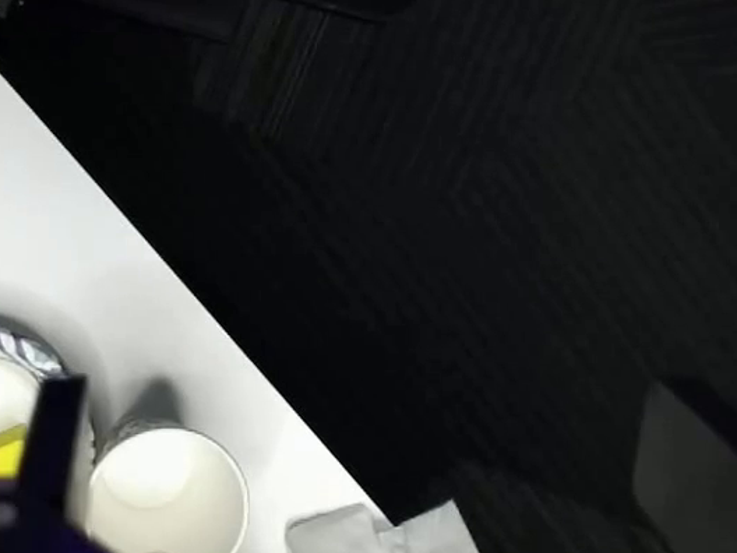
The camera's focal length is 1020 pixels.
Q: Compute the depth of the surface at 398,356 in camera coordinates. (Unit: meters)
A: 1.530 m
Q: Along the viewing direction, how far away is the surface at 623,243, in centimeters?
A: 160.3 cm
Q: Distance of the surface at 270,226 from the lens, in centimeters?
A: 145.5 cm
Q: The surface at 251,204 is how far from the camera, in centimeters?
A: 144.4 cm
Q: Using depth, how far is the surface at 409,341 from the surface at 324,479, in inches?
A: 33.8 in
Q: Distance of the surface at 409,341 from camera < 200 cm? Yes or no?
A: yes
